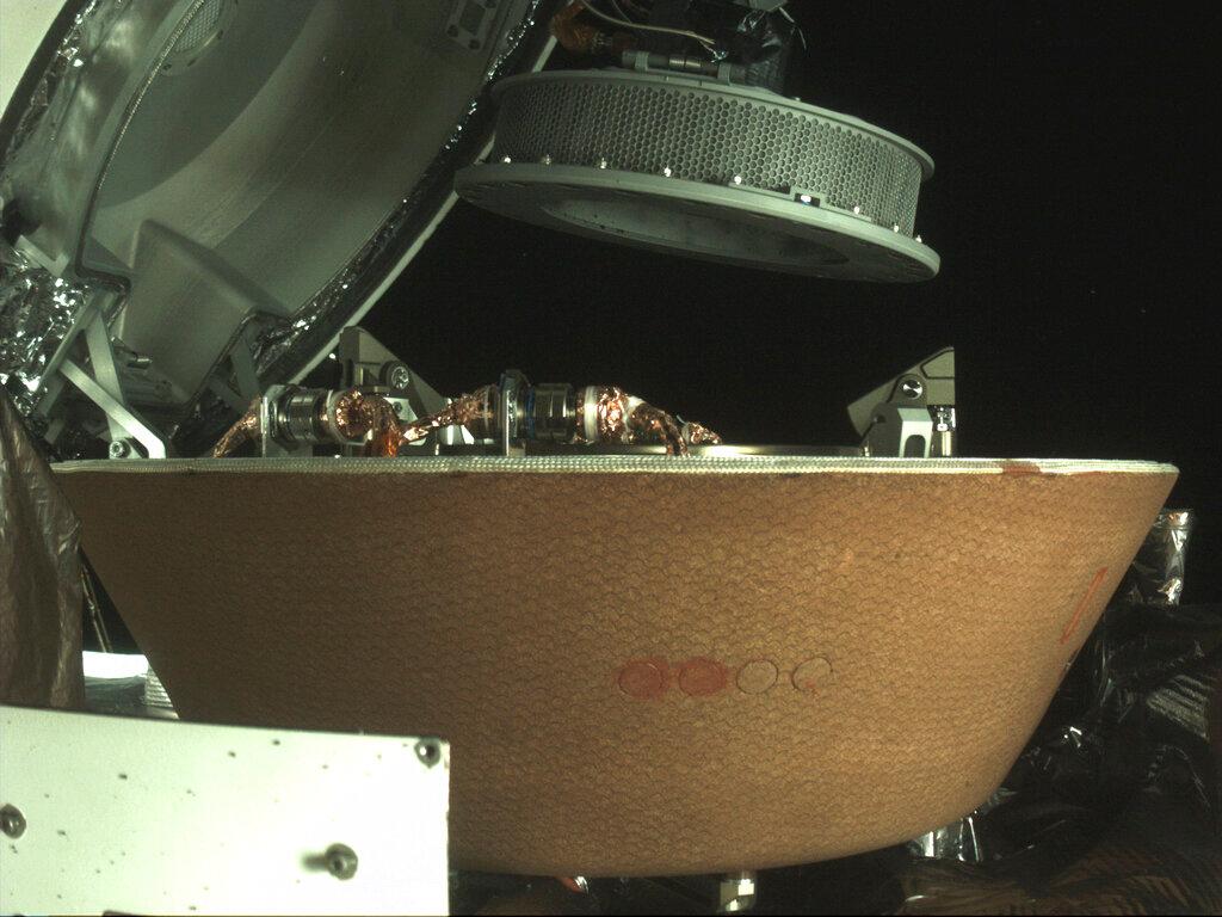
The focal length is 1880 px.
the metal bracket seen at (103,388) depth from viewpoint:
161 cm
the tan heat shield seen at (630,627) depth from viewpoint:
127 cm
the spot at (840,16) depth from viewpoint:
197 cm
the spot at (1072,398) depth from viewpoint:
193 cm
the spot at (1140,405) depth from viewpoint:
190 cm
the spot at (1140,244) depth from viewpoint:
188 cm
